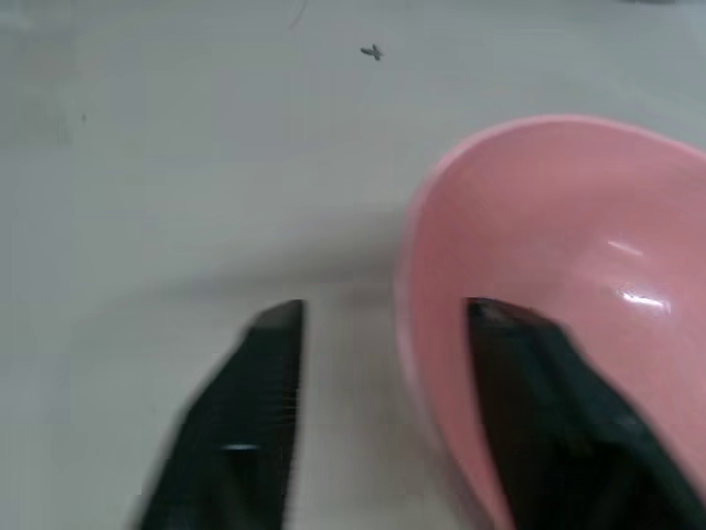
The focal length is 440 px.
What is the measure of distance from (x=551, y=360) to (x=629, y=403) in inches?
0.47

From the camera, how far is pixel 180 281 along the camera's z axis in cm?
14.6

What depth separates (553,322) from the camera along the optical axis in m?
0.079

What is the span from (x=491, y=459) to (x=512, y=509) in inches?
0.41

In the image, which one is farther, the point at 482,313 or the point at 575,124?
the point at 575,124

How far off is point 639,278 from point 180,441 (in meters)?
0.167

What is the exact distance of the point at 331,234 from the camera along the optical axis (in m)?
0.158

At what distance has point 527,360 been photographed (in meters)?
0.070

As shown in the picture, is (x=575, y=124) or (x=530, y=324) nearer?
(x=530, y=324)

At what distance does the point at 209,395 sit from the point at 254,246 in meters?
0.091

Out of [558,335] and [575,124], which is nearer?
[558,335]

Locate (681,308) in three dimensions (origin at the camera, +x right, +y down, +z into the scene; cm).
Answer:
(12.4, 1.6, 16.0)

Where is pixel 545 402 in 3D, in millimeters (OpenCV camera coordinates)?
(30, 21, 65)

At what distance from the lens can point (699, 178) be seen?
141 mm

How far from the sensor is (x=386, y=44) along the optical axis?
0.669 ft

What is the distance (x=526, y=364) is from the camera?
0.070m

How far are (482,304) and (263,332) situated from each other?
0.154 ft

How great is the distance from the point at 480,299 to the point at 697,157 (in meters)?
0.101

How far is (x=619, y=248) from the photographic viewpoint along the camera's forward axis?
15.9cm

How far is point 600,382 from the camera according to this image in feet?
0.216

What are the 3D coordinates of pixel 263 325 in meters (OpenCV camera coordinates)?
(-0.016, 0.011, 0.082)
